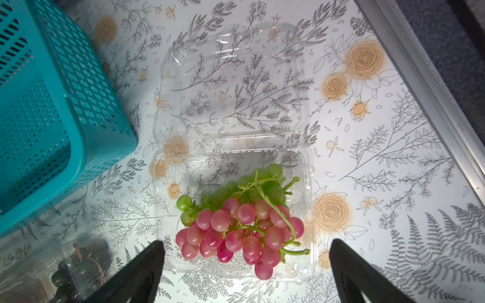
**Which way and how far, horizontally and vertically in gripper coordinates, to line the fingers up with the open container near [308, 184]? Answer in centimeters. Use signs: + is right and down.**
[7.8, 4.0]

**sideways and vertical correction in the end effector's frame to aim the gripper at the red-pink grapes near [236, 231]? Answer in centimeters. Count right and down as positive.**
[-0.9, 5.1]

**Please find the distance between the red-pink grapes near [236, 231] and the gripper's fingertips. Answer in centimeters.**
7.5

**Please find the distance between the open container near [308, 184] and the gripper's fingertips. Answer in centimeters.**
14.2

